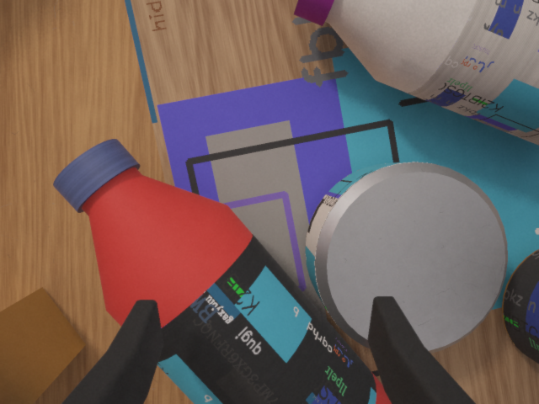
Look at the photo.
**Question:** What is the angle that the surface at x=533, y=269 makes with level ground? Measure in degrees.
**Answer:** About 90 degrees

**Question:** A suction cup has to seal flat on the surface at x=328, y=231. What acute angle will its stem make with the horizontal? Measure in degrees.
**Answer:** About 45 degrees

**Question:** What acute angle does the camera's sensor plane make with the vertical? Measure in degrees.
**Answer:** About 84 degrees

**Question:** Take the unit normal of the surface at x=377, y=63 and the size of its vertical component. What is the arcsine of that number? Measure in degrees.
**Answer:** About 10 degrees

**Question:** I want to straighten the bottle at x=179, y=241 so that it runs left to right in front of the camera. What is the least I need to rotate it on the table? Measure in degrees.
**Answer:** About 50 degrees

